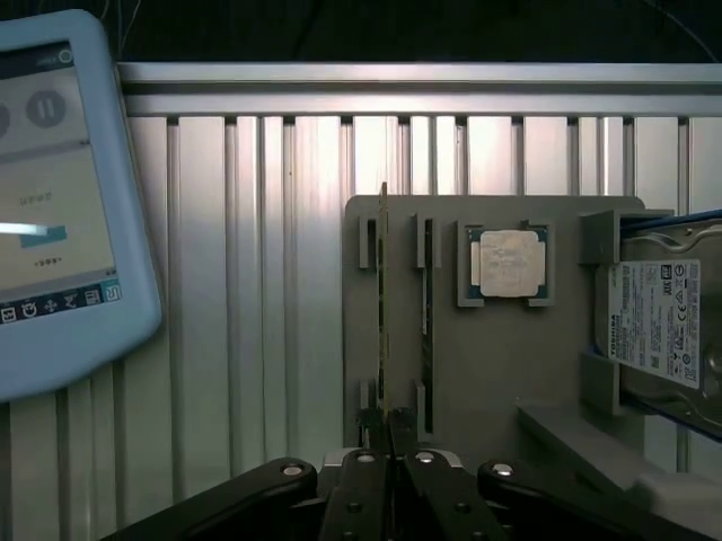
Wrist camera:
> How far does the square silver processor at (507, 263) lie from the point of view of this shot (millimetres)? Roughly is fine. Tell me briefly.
About 287 mm from the camera.
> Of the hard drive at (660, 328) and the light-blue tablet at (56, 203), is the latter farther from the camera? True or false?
True
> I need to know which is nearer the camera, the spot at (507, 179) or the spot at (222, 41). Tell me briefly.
The spot at (507, 179).
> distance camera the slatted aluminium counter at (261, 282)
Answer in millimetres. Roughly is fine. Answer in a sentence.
It's about 306 mm away.
